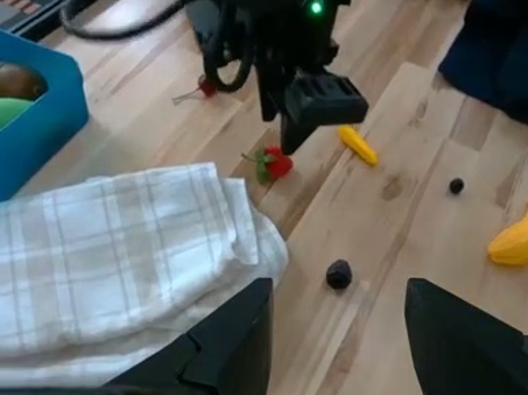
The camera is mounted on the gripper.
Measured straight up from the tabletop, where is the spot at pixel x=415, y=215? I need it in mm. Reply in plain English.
Measured up from the tabletop, the spot at pixel x=415, y=215 is at 0 millimeters.
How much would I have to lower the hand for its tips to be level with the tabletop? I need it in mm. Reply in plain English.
The tool tip's height over the tabletop is 264 millimeters.
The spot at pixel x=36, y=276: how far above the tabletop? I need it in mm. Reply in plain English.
The spot at pixel x=36, y=276 is 28 millimeters above the tabletop.
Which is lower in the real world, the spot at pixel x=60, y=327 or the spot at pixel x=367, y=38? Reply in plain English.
Of the spot at pixel x=60, y=327 and the spot at pixel x=367, y=38, the spot at pixel x=367, y=38 is lower.
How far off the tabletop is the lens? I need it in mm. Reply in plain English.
The camera is 367 millimeters above the tabletop.
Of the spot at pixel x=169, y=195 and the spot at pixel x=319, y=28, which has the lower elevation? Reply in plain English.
The one that's lower is the spot at pixel x=169, y=195.
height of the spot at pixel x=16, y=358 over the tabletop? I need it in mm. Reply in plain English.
The spot at pixel x=16, y=358 is 24 millimeters above the tabletop.
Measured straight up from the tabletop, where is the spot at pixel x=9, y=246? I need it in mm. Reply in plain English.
Relative to the tabletop, the height of the spot at pixel x=9, y=246 is 32 millimeters.
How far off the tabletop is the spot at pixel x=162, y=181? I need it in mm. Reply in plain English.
Relative to the tabletop, the height of the spot at pixel x=162, y=181 is 33 millimeters.
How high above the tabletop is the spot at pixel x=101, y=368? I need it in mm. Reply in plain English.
Measured up from the tabletop, the spot at pixel x=101, y=368 is at 21 millimeters.
